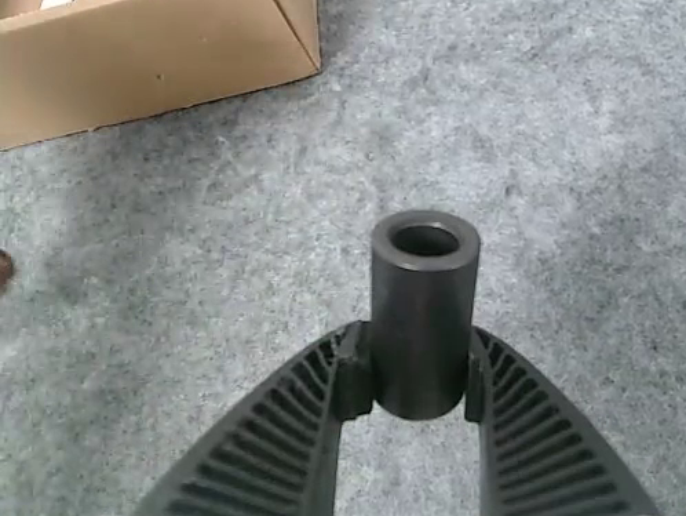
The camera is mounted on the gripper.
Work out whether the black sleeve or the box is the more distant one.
box

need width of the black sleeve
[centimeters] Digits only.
1.9

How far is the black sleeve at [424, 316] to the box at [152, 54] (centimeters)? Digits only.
21.1

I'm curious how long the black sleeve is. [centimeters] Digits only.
4.2

